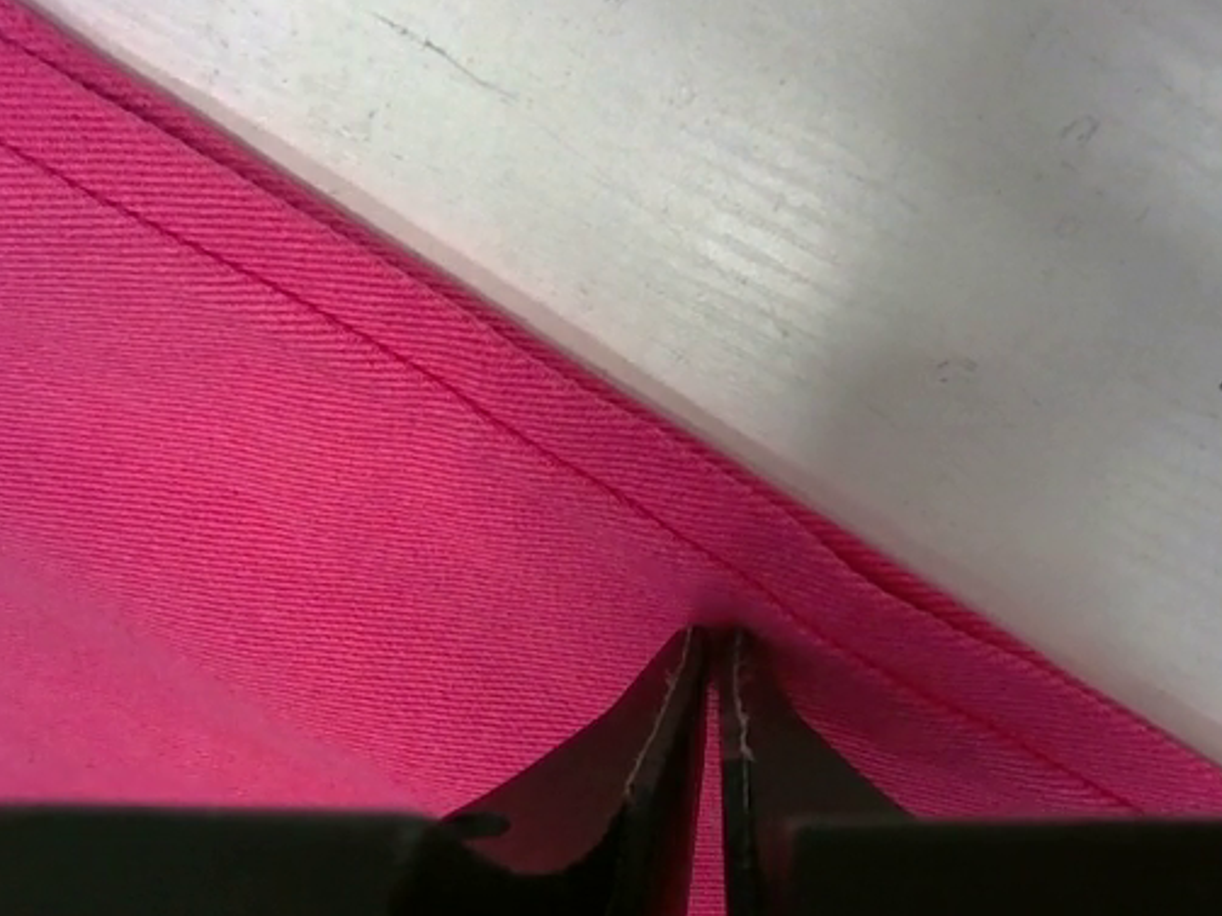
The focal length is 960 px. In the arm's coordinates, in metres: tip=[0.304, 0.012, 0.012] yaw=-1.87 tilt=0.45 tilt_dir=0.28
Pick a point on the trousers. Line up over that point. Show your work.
Trousers: at (292, 416)
Where the gripper would land: (713, 654)
Offset right in the image ≈ -0.064 m
Offset up in the image ≈ 0.036 m
Image right, in the arm's axes = (cos(yaw), sin(yaw)) = (cos(-1.87), sin(-1.87)) = (-0.295, -0.956)
Image up, in the arm's axes = (-sin(yaw), cos(yaw)) = (0.956, -0.295)
Move = offset right × image right + offset up × image up = -0.064 × (-0.295, -0.956) + 0.036 × (0.956, -0.295) = (0.053, 0.051) m
Target = tip + move = (0.304, 0.012) + (0.053, 0.051) = (0.357, 0.063) m
Distance to move = √(0.053² + 0.051²) = 0.074 m
Already lined up (within 0.02 m)? 0.074 ≥ 0.02, so no
